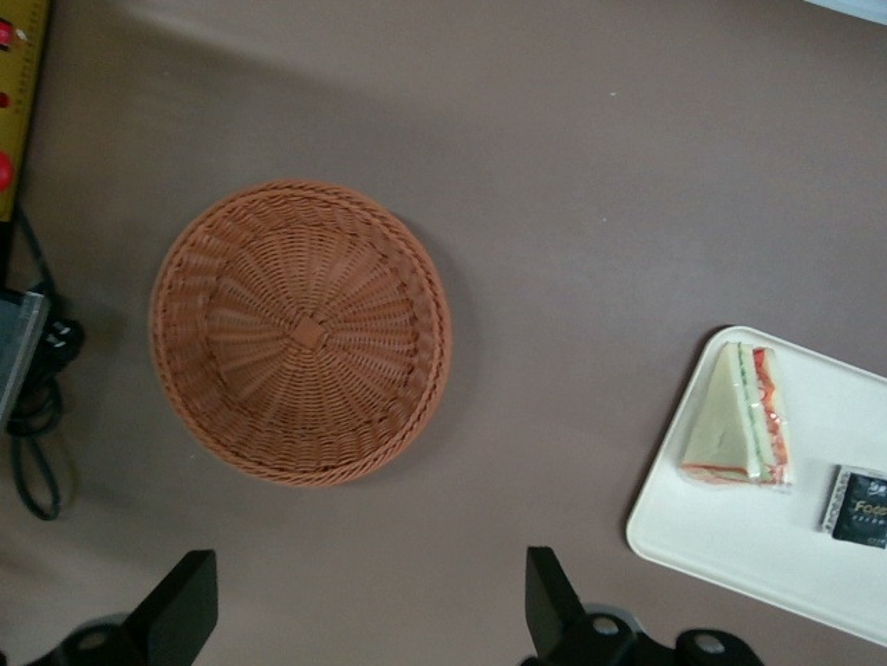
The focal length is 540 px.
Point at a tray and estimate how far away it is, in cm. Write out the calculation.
Pixel: (719, 554)
Edge pixels: (751, 596), (837, 360)
Span in the image = √((837 - 751)² + (596 - 360)²) = 251 px
Real span ≈ 25.0 cm
Depth = focal length · real span / span in the image = 540 · 25.0 / 251 = 53.8 cm
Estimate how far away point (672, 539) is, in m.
0.537
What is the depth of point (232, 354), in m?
0.534
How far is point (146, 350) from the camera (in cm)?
54.4
